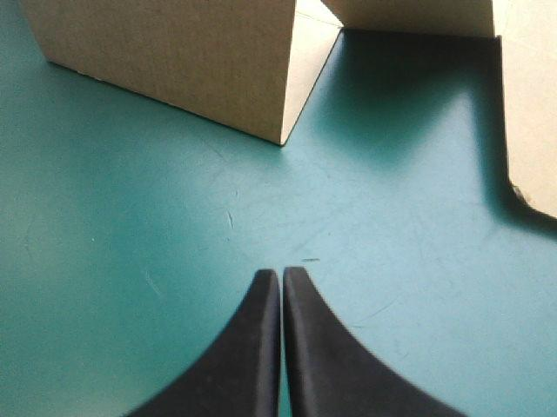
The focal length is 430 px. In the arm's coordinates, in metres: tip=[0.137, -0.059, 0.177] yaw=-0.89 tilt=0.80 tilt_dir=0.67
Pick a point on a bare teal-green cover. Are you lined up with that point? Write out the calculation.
Bare teal-green cover: at (131, 261)
Going straight down, the gripper lands at: (277, 341)
Offset right in the picture ≈ -0.080 m
Offset up in the picture ≈ 0.044 m
Picture right, in the arm's axes = (cos(yaw), sin(yaw)) = (cos(-0.89), sin(-0.89)) = (0.629, -0.777)
Picture up, in the arm's axes = (-sin(yaw), cos(yaw)) = (0.777, 0.629)
Move = offset right · picture right + offset up · picture up = -0.080 · (0.629, -0.777) + 0.044 · (0.777, 0.629) = (-0.016, 0.090) m
New position = tip + move = (0.137, -0.059) + (-0.016, 0.090) = (0.121, 0.031) m
Length of the move = √((-0.016)² + 0.090²) = 0.091 m
Lined up (within 0.02 m)? 0.091 ≥ 0.02, so no
